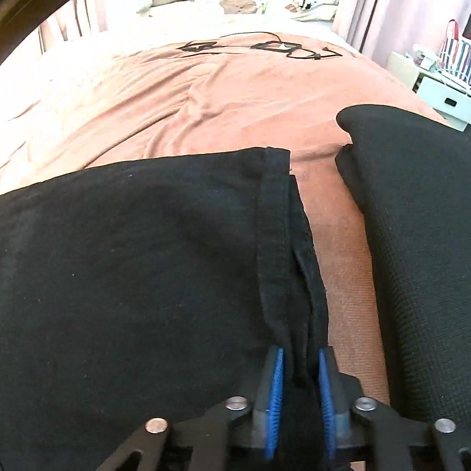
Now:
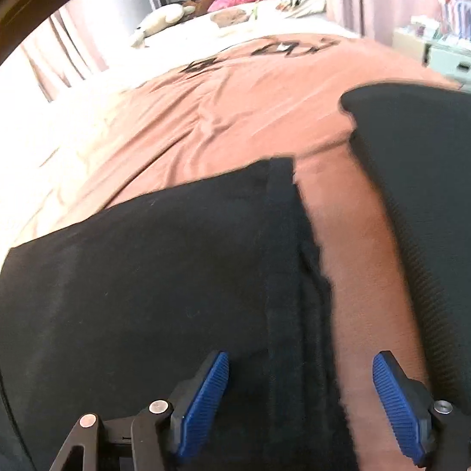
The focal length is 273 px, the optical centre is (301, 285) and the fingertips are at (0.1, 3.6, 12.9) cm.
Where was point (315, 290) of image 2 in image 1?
[305, 296]
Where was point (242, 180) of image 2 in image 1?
[236, 166]
